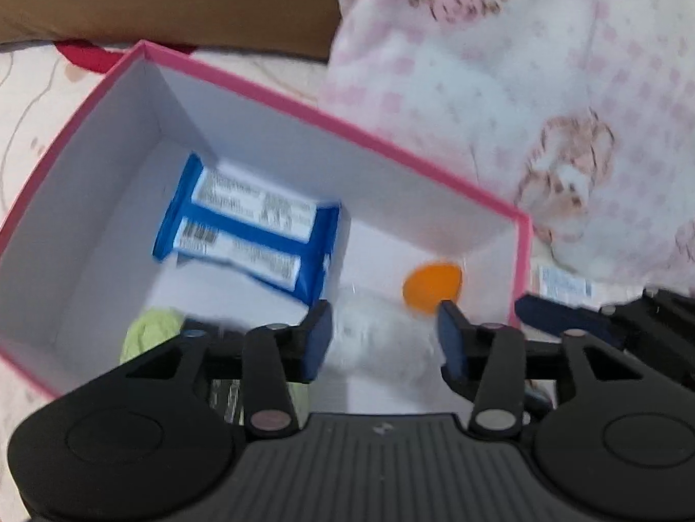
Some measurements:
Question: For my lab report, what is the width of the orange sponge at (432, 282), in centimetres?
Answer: roughly 4.6 cm

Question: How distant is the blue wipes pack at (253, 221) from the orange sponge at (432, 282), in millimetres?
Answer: Best guess: 138 mm.

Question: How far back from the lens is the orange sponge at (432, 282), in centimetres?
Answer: About 28.2 cm.

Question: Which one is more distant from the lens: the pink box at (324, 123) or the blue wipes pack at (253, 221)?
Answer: The blue wipes pack, it's more distant.

